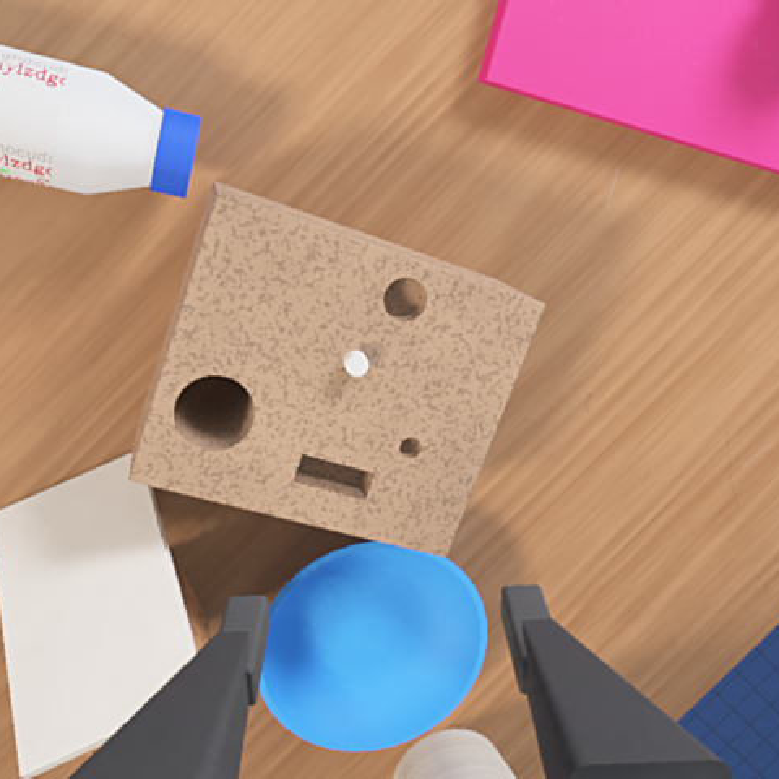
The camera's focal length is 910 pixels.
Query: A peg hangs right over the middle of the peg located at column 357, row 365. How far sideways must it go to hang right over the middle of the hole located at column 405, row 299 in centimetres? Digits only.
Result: 2.9
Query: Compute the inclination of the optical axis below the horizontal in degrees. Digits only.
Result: 70
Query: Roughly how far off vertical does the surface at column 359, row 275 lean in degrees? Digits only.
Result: 90
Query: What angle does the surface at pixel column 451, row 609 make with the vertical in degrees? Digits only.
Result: 48
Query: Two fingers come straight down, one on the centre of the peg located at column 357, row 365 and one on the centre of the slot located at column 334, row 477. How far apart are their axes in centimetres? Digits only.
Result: 4.6
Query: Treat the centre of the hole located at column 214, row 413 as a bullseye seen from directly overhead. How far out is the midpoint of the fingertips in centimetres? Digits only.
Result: 3.0
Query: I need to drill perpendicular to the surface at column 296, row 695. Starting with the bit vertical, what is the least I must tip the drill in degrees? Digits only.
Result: 48
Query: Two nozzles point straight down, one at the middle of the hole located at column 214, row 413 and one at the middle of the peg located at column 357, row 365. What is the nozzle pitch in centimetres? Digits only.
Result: 5.4
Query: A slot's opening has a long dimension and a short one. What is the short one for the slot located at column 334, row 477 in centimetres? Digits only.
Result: 1.2
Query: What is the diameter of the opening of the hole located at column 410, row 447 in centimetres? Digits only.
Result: 0.9
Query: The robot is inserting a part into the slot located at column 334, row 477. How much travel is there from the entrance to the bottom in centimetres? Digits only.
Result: 1.2
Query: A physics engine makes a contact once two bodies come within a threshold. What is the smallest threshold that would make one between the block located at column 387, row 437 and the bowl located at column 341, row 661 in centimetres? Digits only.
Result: 1.1
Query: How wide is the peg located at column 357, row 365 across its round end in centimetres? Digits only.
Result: 0.8
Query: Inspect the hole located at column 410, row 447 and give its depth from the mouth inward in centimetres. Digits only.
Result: 0.5
